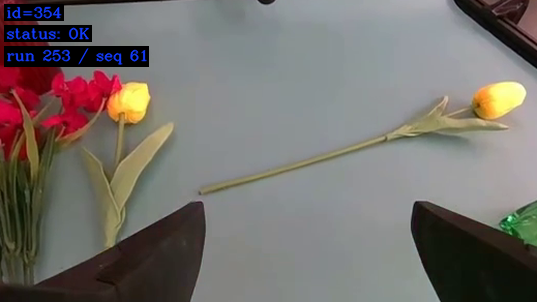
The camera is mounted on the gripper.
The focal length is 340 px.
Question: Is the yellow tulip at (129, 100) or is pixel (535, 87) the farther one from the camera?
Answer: pixel (535, 87)

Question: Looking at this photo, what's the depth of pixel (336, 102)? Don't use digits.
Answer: thirty-five centimetres

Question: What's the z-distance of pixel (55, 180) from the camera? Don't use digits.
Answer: twenty-seven centimetres

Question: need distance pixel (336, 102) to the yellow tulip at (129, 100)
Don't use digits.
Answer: twenty centimetres

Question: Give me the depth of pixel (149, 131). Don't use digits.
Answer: thirty-one centimetres

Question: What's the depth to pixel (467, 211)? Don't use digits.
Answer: twenty-six centimetres

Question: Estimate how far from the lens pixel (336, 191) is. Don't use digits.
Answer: twenty-seven centimetres

